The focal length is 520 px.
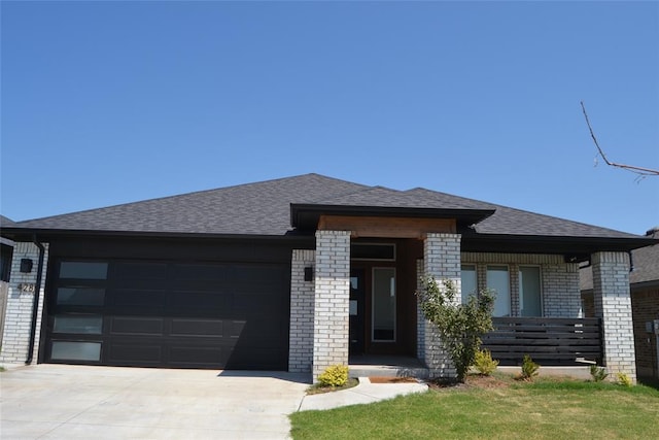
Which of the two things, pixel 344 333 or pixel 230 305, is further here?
pixel 230 305

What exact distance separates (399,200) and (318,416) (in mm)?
4628

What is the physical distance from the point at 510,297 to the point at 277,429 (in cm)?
816

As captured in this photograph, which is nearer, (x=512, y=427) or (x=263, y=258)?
(x=512, y=427)

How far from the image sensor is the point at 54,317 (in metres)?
11.7

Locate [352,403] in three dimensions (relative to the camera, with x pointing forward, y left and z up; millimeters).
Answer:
(7895, -352, -2786)

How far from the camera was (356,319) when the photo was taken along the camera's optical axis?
12883 mm

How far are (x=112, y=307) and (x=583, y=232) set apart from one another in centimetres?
1051

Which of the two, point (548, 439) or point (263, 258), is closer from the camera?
point (548, 439)

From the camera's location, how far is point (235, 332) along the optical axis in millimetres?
11438

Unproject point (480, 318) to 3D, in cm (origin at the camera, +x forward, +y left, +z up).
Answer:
(911, -265, -173)

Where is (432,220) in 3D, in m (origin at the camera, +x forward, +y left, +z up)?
(10.23, -2.04, 0.00)

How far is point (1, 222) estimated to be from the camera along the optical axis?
16.1 m

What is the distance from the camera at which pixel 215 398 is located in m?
8.38

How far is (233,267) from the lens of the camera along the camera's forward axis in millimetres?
11695

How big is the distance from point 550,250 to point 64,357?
11180 mm

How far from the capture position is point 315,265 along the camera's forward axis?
33.9ft

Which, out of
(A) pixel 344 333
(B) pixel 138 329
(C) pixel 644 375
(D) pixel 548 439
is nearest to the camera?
(D) pixel 548 439

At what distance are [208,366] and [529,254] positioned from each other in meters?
8.01

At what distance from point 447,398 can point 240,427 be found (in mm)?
3282

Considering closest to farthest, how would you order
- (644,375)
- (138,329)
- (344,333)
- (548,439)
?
1. (548,439)
2. (344,333)
3. (138,329)
4. (644,375)

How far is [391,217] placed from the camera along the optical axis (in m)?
10.2

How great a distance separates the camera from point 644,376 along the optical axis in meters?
14.1
